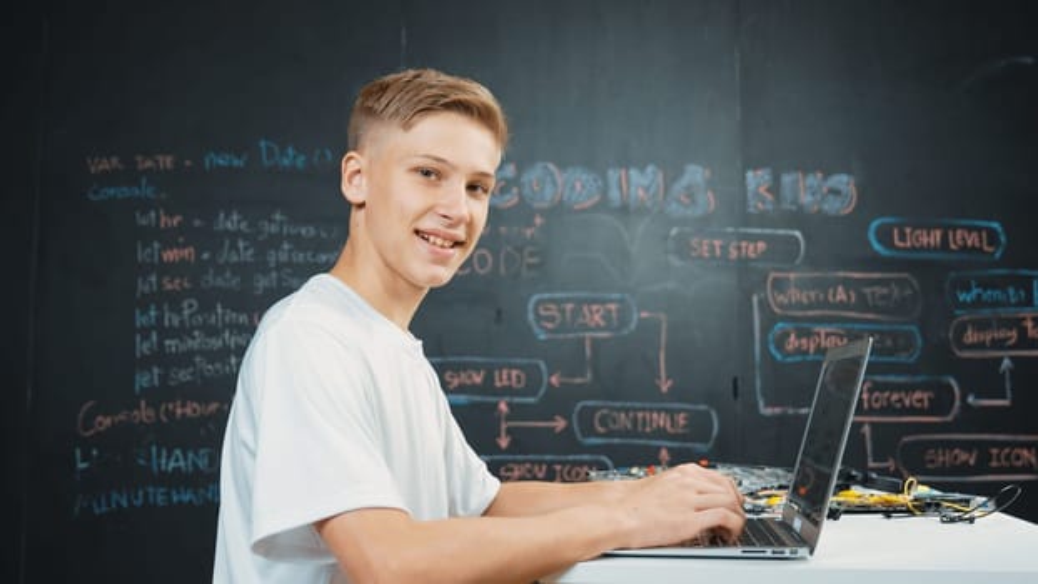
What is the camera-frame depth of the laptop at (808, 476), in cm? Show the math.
Edge pixels: (630, 556), (872, 338)
Physical span across the view ≈ 42.6 cm
Apparent span = √((872 − 630)² + (556 − 338)²) = 326 px
Focal length ≈ 880 px
Depth = focal length × physical span ÷ apparent span = 880 × 42.6 ÷ 326 = 115.0 cm
